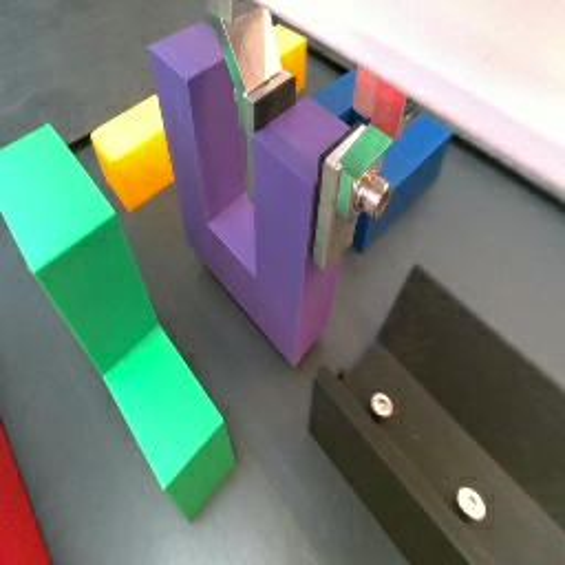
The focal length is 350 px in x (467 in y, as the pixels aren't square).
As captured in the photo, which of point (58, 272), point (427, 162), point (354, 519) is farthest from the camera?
point (427, 162)

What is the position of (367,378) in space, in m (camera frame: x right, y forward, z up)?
(0.051, 0.193, -0.039)

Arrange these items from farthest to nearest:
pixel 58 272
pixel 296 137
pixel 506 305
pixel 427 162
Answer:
pixel 427 162 > pixel 506 305 > pixel 296 137 > pixel 58 272

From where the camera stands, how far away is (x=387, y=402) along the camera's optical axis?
0.179 m

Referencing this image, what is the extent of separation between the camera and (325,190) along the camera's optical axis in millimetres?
126

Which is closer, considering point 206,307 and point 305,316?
point 305,316

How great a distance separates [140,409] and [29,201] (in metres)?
0.073

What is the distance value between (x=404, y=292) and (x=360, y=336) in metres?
0.035

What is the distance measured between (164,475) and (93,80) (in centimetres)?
28.5

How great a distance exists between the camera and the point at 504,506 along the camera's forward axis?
0.529 feet

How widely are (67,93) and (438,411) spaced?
339mm

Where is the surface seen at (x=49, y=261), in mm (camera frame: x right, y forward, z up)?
(-75, 113, 6)

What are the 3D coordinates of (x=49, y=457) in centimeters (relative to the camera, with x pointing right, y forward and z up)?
(-12.0, 18.1, -6.9)

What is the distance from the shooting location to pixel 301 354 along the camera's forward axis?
20.4cm

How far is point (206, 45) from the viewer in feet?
0.569

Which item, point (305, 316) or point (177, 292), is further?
point (177, 292)

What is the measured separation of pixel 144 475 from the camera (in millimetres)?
177

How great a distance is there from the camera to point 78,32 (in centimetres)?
29.9

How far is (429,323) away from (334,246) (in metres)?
0.079

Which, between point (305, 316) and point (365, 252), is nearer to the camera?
point (305, 316)

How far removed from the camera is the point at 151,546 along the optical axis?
162 millimetres

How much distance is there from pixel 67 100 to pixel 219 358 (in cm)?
23.0

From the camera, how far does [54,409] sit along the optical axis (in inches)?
7.64
